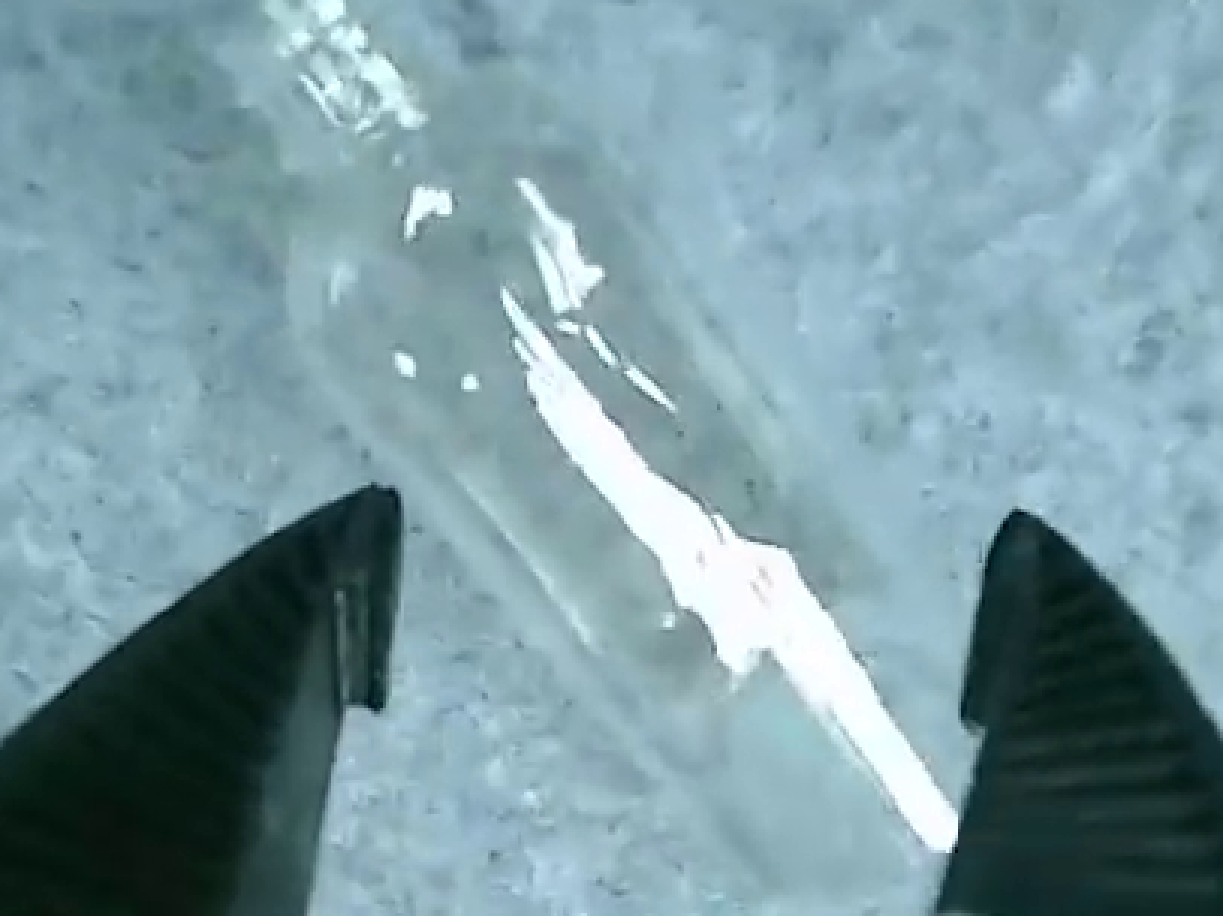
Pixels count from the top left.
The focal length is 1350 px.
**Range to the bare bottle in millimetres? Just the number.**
167

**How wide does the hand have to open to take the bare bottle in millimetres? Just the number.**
44

